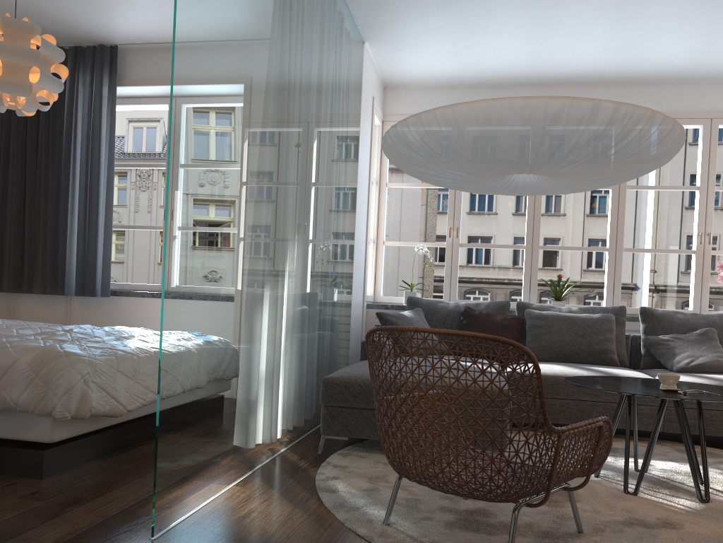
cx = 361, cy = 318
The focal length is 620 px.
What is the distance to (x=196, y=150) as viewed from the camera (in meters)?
2.15

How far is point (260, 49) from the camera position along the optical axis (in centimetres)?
268

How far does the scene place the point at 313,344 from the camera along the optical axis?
3.77 m

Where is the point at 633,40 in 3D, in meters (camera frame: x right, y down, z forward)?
(1.96, -2.00, 4.51)

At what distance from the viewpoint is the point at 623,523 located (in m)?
2.34

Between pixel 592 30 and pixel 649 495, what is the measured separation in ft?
10.7

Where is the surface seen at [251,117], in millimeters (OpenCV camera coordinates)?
(-462, -842, 2612)

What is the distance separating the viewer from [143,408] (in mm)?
3233

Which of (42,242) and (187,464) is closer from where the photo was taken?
(187,464)

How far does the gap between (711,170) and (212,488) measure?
4807 mm

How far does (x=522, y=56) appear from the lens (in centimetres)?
488

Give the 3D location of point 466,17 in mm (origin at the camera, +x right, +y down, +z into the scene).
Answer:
(718, -2060, 4277)

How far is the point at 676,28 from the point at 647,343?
7.17 feet

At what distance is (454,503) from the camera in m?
2.49

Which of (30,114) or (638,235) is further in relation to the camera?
(638,235)

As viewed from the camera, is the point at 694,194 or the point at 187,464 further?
the point at 694,194

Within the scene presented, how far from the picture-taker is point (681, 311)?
5217 mm

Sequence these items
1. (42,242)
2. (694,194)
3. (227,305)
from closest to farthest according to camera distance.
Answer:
1. (227,305)
2. (42,242)
3. (694,194)

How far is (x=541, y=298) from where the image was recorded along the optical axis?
190ft

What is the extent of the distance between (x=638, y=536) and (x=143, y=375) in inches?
87.9

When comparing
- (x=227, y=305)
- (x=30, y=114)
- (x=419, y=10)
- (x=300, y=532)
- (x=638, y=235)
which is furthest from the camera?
(x=638, y=235)

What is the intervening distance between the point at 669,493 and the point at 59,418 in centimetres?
263

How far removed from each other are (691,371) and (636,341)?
610 millimetres
